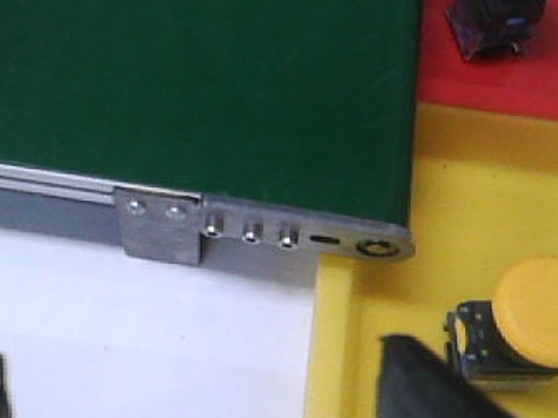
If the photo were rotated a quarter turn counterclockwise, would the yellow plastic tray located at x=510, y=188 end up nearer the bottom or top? Top
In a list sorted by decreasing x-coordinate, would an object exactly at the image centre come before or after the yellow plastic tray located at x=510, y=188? After
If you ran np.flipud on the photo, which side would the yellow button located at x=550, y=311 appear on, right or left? Right
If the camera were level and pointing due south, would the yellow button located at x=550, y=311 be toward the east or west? West
